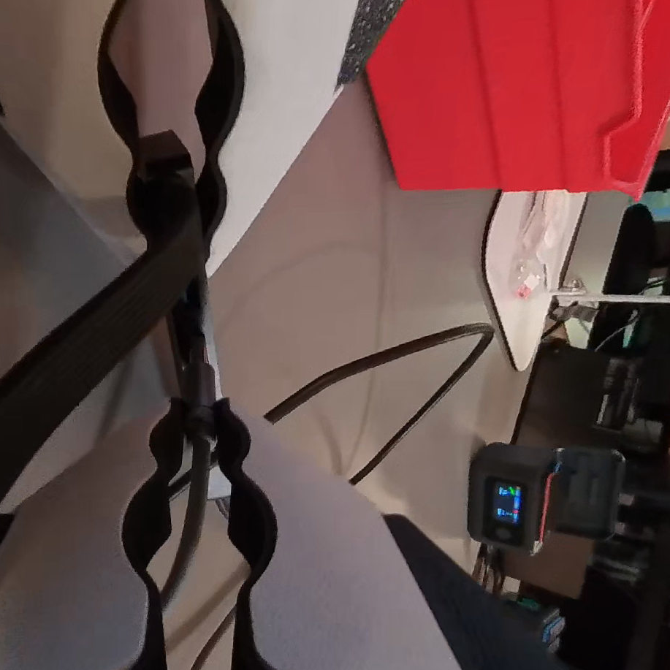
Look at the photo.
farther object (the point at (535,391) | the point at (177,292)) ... point at (535,391)
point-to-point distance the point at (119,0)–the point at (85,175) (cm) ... 3
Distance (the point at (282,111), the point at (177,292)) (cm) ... 4
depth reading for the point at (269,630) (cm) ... 7
